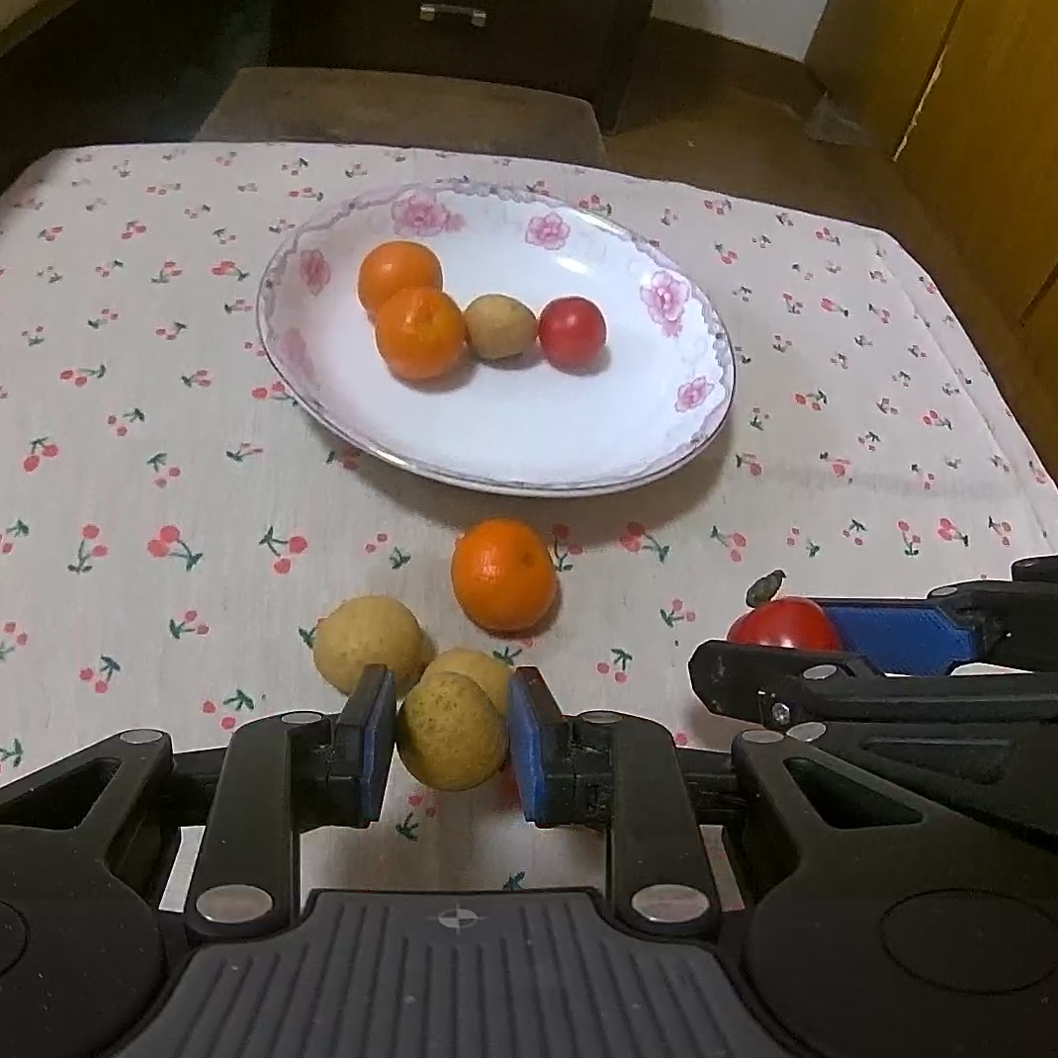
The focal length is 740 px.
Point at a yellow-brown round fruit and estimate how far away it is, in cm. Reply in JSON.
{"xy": [451, 731], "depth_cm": 14.5}
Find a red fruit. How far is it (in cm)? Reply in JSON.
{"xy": [572, 331], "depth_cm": 28.3}
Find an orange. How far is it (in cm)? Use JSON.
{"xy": [503, 575], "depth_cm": 21.8}
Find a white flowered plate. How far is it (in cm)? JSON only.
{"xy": [508, 450], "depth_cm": 26.8}
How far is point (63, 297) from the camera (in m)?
0.293
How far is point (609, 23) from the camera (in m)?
0.874
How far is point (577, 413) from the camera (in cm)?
28.4
